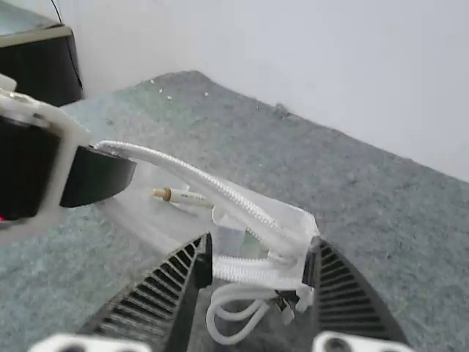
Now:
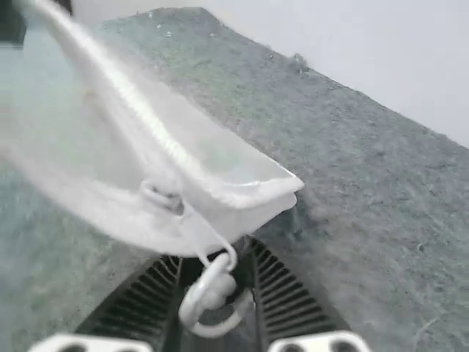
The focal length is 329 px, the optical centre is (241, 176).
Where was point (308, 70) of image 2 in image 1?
[289, 114]
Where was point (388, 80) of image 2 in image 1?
[356, 118]
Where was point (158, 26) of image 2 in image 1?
[160, 90]
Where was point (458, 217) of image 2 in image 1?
[419, 227]
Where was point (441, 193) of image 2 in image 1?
[405, 209]
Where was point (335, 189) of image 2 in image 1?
[317, 216]
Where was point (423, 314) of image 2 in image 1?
[392, 307]
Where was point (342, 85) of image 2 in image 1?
[319, 125]
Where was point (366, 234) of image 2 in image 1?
[344, 250]
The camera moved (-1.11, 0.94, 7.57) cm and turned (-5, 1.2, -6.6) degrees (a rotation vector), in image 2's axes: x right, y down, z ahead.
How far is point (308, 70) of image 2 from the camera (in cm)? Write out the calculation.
Match in image 1: (289, 114)
Lens distortion: small
Without the rotation = (289, 114) rotated by (5, -1.2, 6.6) degrees = (291, 90)
Shift in y = 90 - 70 = 20 px
Pixels from centre = 90 - 176 = -86 px
Depth = (focal length * move down - pixels from centre * move ahead) / shift = (329 * 0.94 - (-86) * 7.57) / 20 = (309.26 - (-651.02)) / 20 = 960.28 / 20 = 48.0 cm
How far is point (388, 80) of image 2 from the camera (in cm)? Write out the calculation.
Match in image 1: (356, 118)
Lens distortion: small
Without the rotation = (356, 118) rotated by (5, -1.2, 6.6) degrees = (358, 102)
Shift in x = 358 - 388 = -30 px
Pixels from centre = 358 - 241 = 117 px
Depth = (focal length * move right - pixels from centre * move ahead) / shift = (329 * (-1.11) - 117 * 7.57) / (-30) = (-365.19 - 885.69) / (-30) = -1250.88 / (-30) = 41.7 cm
